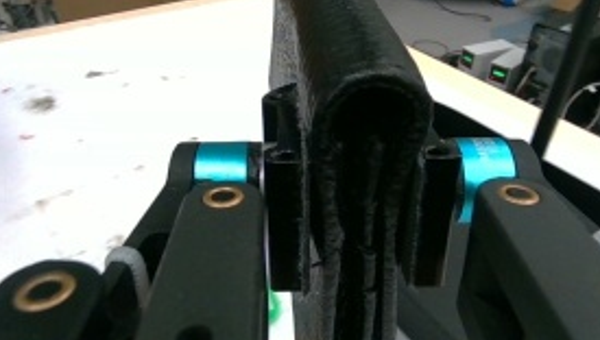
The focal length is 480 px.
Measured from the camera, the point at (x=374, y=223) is 3.3 in away.
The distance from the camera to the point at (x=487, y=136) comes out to 13.7 in.
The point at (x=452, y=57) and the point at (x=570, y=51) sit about 73.3 in from each other.
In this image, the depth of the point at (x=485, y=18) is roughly 100.2 in.
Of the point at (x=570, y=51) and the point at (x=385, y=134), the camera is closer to the point at (x=385, y=134).
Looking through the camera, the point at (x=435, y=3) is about 107.9 in away.
